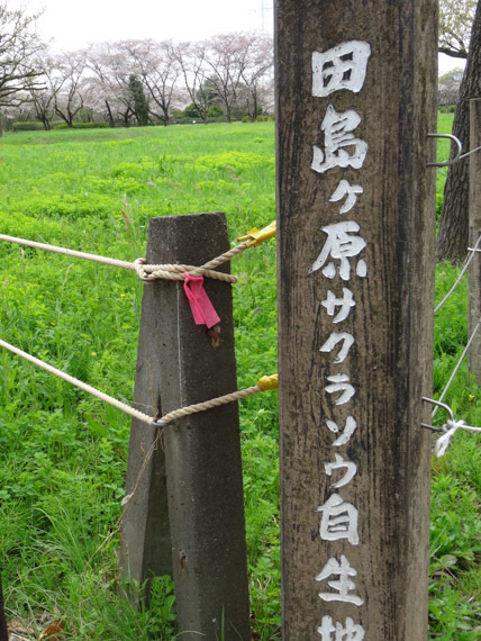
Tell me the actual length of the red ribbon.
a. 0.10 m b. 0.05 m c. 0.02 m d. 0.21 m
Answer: a
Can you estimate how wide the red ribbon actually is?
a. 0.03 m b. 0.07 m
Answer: a
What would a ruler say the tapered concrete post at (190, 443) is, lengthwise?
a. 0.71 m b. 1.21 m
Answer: a
